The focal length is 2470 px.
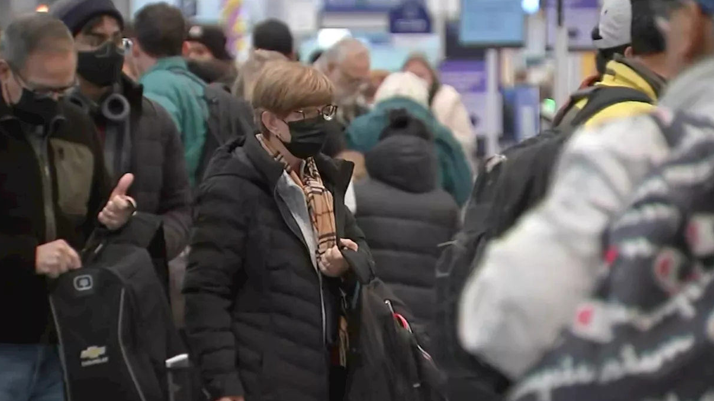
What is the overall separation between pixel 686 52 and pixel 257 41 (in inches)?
415

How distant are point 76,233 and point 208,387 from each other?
0.60 metres

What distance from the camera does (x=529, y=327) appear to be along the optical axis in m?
2.94

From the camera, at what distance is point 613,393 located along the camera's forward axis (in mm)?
2772

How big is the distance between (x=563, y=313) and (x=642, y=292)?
17 cm

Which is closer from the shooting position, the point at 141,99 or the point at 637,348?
the point at 637,348

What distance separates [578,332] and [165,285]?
5119 millimetres

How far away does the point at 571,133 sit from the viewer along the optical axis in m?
5.61

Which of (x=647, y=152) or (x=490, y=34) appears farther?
(x=490, y=34)

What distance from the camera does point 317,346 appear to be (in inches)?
284

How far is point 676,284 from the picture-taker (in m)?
2.80

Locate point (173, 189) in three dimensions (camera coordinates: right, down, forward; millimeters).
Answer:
(-652, -39, 8757)

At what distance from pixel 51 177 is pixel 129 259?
0.36m

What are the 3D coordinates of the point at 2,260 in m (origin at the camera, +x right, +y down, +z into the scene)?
(-0.98, 0.17, 6.80)

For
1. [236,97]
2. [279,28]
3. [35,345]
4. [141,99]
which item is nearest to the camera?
[35,345]

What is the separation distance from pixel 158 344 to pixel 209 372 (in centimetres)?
18

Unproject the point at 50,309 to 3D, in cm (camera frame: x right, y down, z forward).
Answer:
(-87, 31, 700)

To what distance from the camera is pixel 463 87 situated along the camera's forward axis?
2639cm

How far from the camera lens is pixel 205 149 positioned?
1088 cm

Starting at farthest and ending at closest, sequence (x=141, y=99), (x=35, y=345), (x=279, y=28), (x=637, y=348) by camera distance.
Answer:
(x=279, y=28)
(x=141, y=99)
(x=35, y=345)
(x=637, y=348)

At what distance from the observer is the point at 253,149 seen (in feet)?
24.2

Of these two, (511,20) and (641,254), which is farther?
(511,20)

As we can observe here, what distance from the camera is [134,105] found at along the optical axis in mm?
8647
